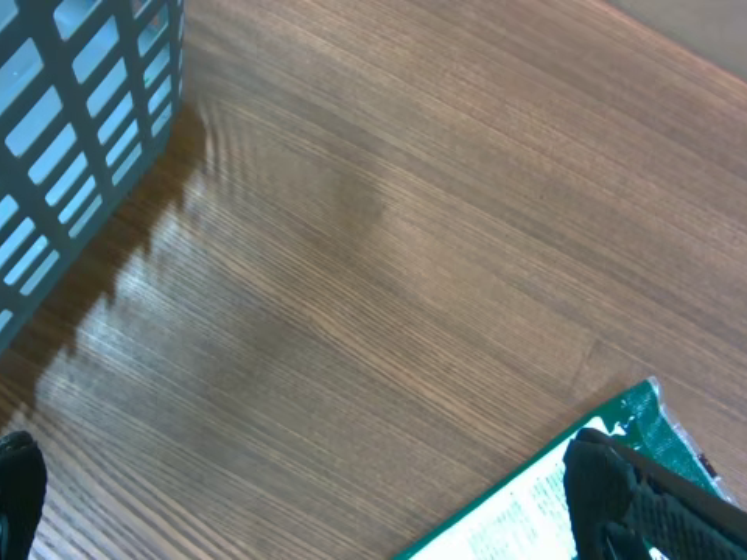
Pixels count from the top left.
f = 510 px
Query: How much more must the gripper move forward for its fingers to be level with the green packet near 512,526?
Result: Approx. 5.0 in
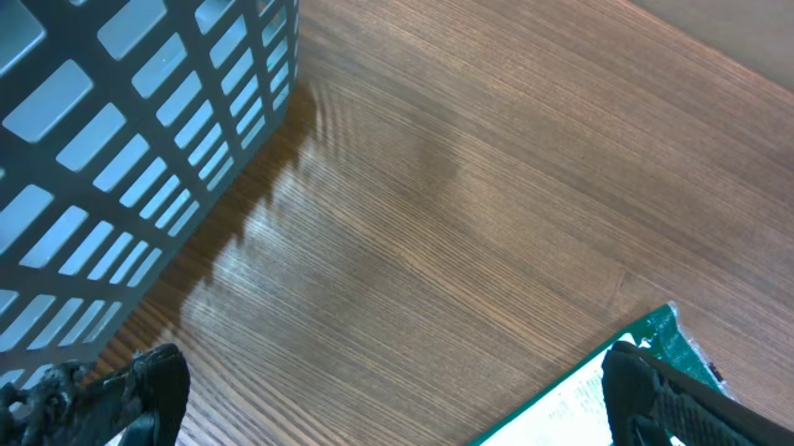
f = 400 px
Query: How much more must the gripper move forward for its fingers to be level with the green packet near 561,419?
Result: Approx. 5.0 in
